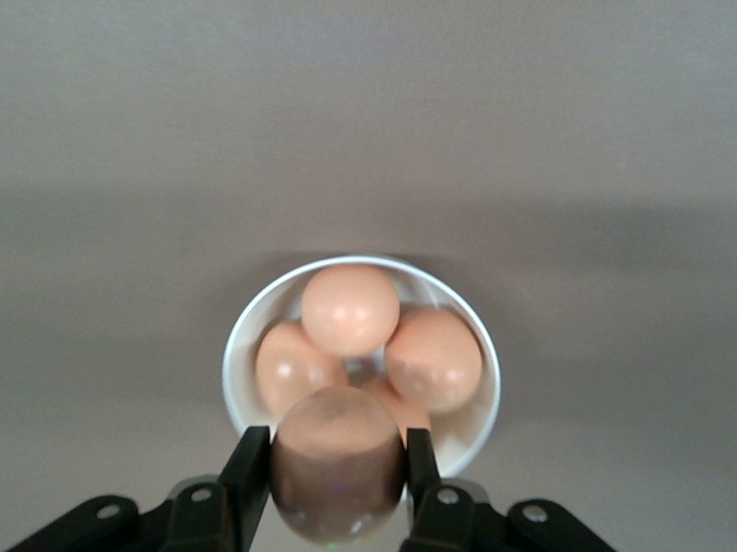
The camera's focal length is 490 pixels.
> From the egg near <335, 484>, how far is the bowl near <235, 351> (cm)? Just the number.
9.6
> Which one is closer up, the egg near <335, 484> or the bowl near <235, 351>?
egg
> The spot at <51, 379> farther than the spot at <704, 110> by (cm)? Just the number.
6.5
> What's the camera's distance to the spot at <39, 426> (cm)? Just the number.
28.5
